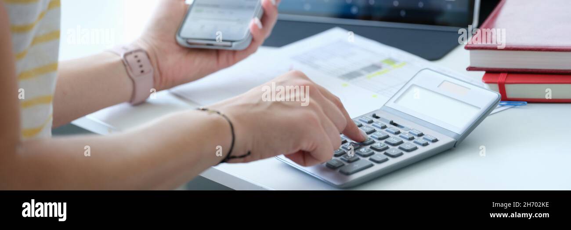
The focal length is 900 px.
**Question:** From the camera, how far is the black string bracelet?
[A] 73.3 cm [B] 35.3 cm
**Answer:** [A] 73.3 cm

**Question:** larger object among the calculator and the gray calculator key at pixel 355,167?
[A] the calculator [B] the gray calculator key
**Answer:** [A] the calculator

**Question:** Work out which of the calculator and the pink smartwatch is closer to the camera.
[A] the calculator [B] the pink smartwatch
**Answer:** [A] the calculator

